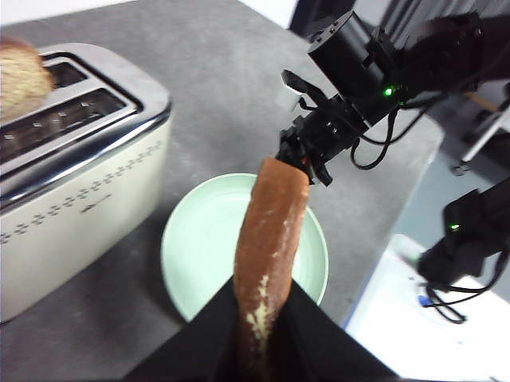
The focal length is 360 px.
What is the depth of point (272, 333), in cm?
9.1
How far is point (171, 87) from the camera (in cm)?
70.5
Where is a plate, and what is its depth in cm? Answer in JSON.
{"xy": [200, 247], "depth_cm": 47.1}
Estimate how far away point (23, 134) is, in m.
0.320
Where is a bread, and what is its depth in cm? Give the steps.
Pixel: (267, 239)
Edge pixels: (234, 263), (291, 274)
Size in pixels = sqrt((291 - 234)**2 + (274 - 263)**2) = 58 px
Actual size ~ 1.5 cm
Depth = focal length * actual size / size in pixels = 360 * 1.5 / 58 = 9.3 cm
